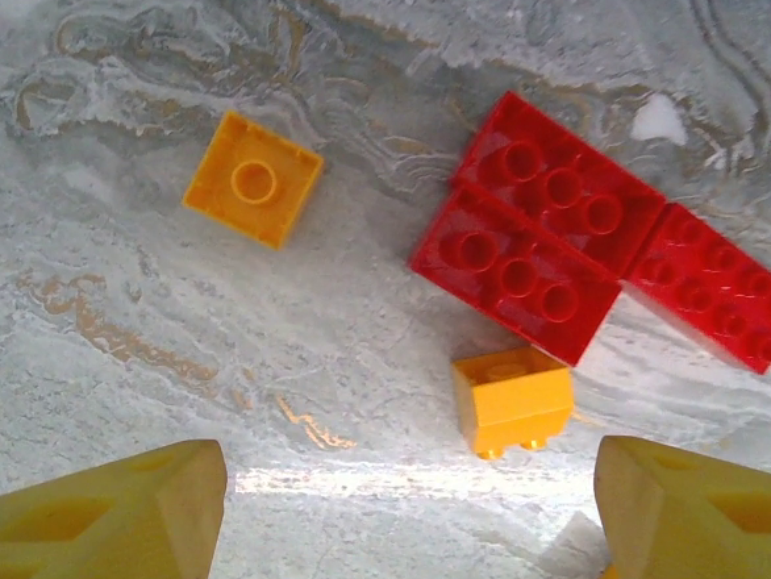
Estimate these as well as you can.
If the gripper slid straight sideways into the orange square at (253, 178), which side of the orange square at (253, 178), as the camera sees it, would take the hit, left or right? Right.
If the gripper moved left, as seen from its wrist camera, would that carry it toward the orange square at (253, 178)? Yes.
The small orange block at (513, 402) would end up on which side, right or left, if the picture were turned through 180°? Left.
